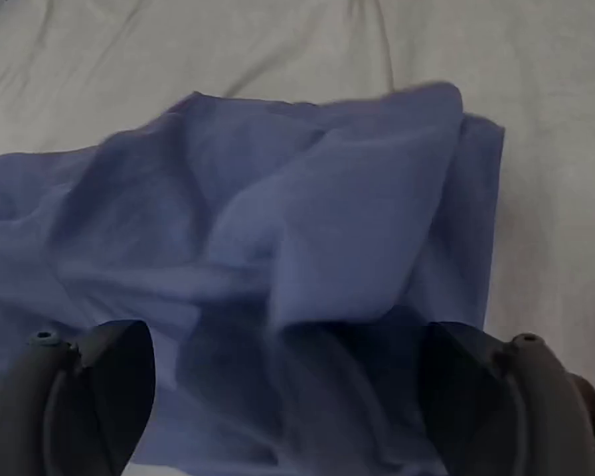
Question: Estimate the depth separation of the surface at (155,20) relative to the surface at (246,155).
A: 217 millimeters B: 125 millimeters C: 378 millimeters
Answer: B: 125 millimeters

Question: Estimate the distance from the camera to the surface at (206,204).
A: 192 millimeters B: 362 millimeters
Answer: A: 192 millimeters

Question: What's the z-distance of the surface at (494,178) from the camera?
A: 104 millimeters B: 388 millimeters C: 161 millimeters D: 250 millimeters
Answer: C: 161 millimeters

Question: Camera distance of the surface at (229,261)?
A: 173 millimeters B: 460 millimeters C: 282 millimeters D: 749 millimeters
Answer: A: 173 millimeters

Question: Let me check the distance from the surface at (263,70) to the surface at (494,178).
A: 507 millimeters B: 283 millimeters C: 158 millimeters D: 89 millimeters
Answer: C: 158 millimeters

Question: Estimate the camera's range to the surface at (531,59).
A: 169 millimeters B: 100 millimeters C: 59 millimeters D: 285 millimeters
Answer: A: 169 millimeters

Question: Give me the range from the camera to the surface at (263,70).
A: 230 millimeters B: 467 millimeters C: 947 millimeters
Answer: A: 230 millimeters

